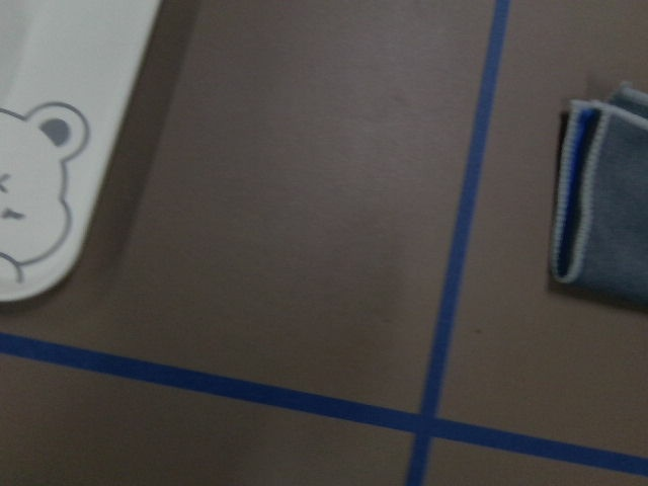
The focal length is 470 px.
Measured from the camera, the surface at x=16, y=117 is 26 centimetres away.
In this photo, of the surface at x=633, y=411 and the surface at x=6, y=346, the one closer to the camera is the surface at x=6, y=346.
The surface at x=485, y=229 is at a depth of 28 centimetres.
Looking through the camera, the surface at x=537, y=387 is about 27 centimetres away.
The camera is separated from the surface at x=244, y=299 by 26 centimetres.
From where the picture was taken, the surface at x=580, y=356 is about 28 centimetres away.
